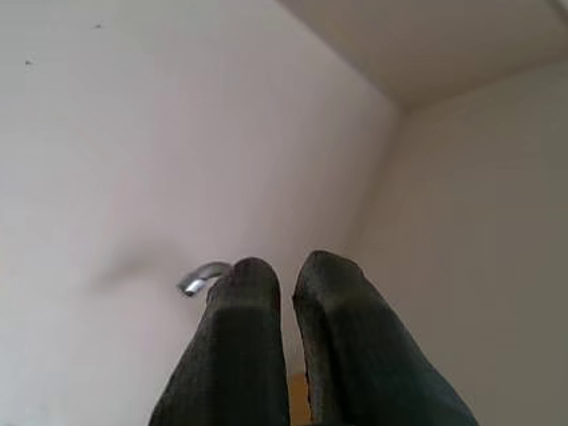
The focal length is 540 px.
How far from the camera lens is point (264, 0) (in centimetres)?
86.9

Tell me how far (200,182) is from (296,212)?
0.167 m

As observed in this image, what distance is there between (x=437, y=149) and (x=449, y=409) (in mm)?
834

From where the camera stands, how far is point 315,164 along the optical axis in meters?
0.889

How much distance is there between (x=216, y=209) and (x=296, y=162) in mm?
159

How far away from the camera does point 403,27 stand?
0.810 meters

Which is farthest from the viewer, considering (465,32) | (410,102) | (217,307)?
(410,102)

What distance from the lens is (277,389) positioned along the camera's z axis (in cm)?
6.5

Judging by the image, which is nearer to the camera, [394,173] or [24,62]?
[24,62]

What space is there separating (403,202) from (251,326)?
0.809 meters

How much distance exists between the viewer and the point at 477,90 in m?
0.868

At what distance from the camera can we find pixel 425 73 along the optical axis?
85.8 cm

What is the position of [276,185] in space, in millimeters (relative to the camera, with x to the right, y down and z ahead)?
(-13, -42, 851)

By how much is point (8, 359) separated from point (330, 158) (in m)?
0.561

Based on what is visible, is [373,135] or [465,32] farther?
[373,135]

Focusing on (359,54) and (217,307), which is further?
(359,54)

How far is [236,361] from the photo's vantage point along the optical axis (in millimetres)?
65

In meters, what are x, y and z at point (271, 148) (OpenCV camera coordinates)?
(-0.021, -0.101, 0.853)

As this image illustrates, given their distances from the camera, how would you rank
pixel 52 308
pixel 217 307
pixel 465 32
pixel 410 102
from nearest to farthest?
pixel 217 307
pixel 52 308
pixel 465 32
pixel 410 102

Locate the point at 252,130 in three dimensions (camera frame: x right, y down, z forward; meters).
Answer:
(-0.050, -0.126, 0.839)

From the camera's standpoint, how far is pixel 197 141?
795 mm

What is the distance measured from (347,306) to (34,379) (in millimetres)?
668

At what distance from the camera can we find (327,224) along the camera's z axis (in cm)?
89.1
